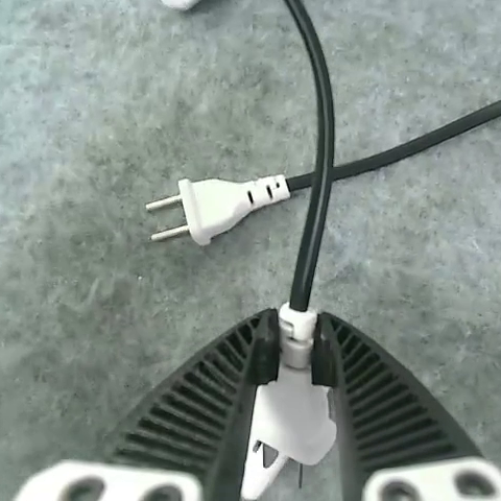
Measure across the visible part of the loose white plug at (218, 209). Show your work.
True size: about 2.3 cm
Opposite edges: (217, 178), (220, 233)
Size in pixels = sqrt((220 - 217)^2 + (233 - 178)^2) = 55 px
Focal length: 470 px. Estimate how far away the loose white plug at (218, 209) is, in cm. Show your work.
Distance = focal length * true size / size in pixels = 470 * 2.3 / 55 = 19.7 cm
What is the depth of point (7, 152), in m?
0.228
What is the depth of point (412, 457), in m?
0.082
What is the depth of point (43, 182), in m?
0.220
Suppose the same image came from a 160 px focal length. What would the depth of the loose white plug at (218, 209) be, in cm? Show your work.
Distance = focal length * true size / size in pixels = 160 * 2.3 / 55 = 6.7 cm
